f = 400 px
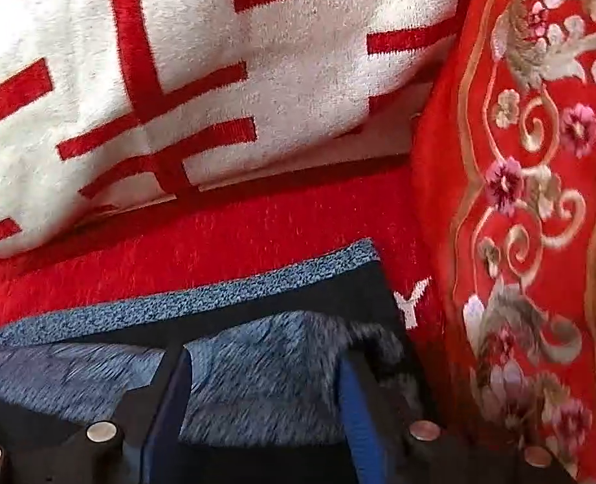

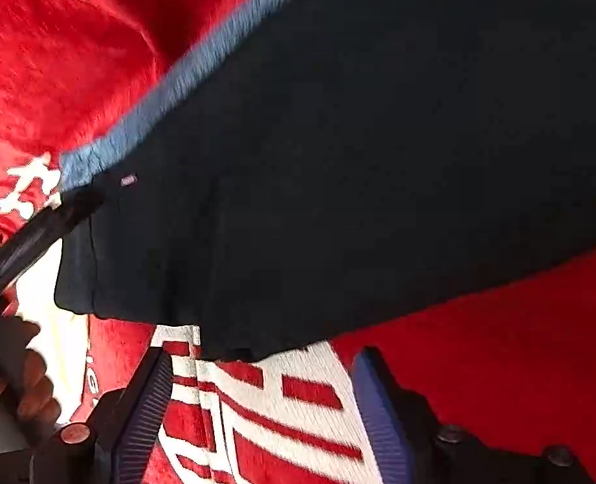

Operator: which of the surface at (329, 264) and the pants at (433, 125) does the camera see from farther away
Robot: surface at (329, 264)
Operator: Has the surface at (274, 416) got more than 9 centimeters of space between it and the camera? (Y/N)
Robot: Y
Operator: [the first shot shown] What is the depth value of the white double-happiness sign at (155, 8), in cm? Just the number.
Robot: 15.6
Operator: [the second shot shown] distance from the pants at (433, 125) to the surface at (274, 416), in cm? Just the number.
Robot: 17.5
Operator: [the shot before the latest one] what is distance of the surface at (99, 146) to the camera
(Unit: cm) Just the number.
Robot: 20.3
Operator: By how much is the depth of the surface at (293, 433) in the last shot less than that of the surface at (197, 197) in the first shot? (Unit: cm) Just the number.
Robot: 4.5
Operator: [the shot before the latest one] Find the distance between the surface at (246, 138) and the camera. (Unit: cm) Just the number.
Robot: 21.8
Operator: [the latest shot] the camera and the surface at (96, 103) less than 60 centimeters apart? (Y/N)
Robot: Y
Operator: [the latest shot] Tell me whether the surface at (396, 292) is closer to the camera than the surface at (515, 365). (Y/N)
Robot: N
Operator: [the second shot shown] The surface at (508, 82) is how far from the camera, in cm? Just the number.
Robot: 12.1
